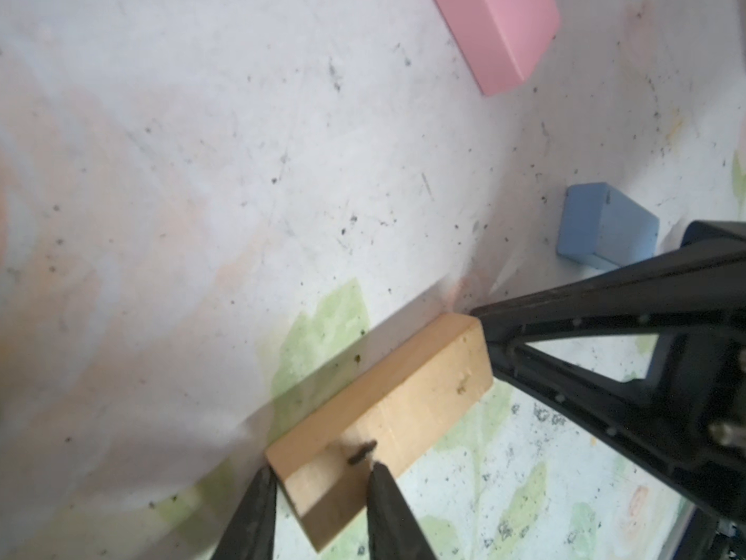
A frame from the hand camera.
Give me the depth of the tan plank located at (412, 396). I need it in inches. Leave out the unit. 4.0
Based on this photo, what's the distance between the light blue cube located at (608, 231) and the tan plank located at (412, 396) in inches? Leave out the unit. 4.6
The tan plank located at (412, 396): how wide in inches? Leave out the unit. 1.1
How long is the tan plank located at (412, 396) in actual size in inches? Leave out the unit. 2.9
